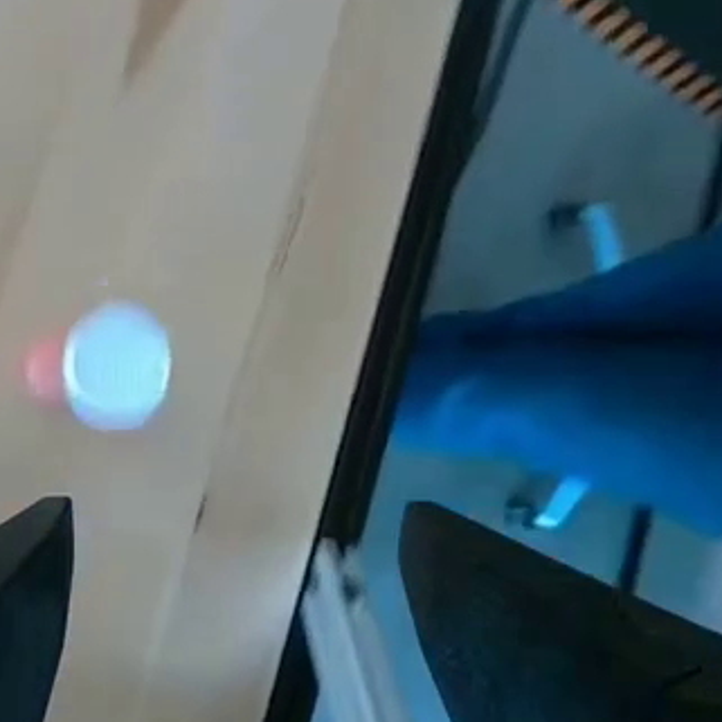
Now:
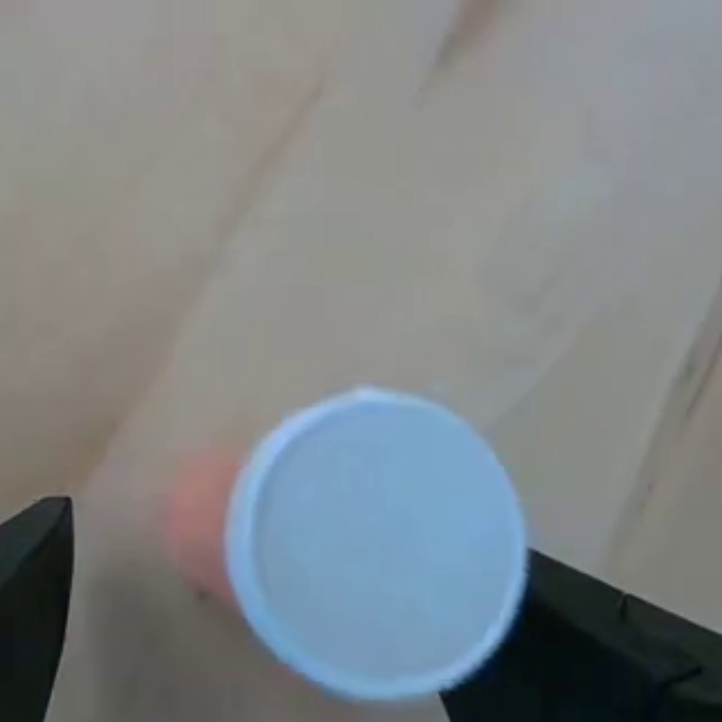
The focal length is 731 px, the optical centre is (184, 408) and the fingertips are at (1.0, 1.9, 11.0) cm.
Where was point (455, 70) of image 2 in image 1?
[143, 67]
